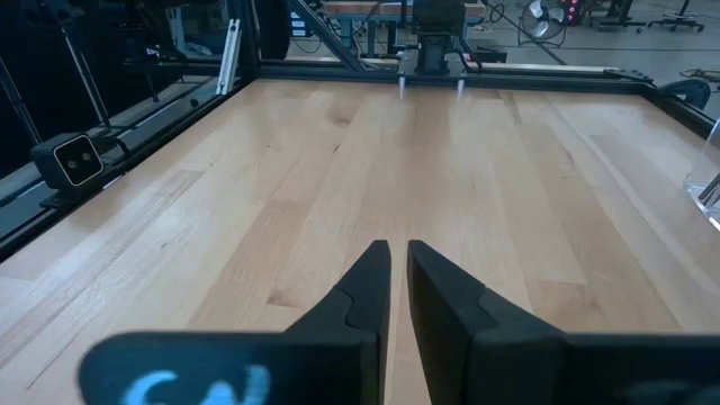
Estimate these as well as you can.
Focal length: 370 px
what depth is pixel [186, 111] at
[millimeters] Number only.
591
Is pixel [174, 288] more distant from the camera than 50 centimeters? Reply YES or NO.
NO
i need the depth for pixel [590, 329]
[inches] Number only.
9.9
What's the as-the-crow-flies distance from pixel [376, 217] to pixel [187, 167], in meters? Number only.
0.248
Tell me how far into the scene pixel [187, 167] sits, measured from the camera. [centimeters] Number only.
44.2
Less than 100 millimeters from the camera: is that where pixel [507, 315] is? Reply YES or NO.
YES
